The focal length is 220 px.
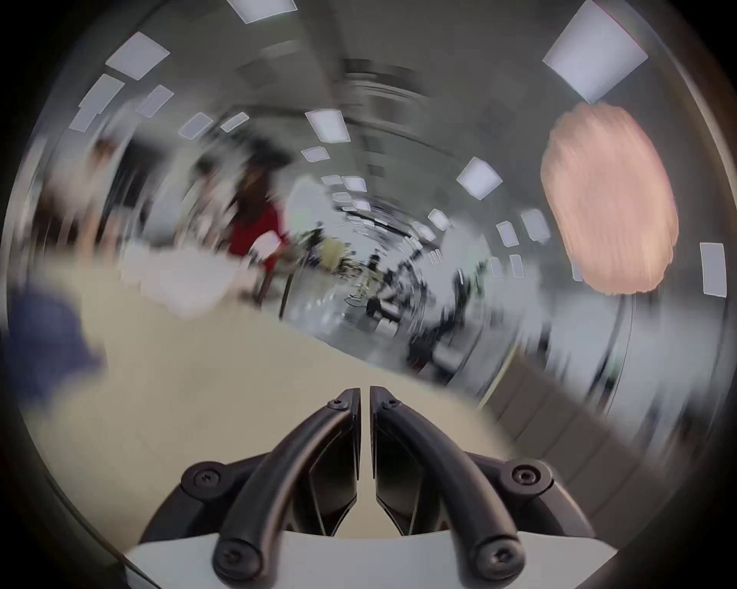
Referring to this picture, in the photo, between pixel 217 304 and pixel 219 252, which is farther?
pixel 219 252

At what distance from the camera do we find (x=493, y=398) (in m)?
0.872

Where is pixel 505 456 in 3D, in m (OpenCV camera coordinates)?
(0.523, 0.619, 0.573)

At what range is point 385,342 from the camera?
3.069 meters

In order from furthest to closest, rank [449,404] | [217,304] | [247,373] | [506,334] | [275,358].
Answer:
[506,334]
[449,404]
[217,304]
[275,358]
[247,373]

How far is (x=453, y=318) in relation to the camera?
2.513m

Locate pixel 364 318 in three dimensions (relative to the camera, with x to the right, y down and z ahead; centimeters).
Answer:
(-7.2, 40.5, 385.5)

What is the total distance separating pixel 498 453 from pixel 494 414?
214 mm

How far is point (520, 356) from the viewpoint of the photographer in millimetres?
861

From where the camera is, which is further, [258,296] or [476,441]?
[258,296]

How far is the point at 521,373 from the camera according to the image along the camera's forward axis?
0.782m

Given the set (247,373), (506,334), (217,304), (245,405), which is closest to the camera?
(245,405)

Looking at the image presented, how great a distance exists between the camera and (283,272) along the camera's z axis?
125.6 centimetres

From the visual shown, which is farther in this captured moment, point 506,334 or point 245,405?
point 506,334

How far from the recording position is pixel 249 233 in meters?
1.164

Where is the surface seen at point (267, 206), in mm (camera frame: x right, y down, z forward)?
(-587, -512, 1110)

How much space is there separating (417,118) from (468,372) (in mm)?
3954

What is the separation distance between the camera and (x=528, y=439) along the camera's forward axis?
54.0 centimetres

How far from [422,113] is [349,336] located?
10.936 ft

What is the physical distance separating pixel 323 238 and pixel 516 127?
207.94 inches

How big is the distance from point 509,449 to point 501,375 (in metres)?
0.399

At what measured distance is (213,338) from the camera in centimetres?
50.6

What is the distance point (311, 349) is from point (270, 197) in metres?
0.909
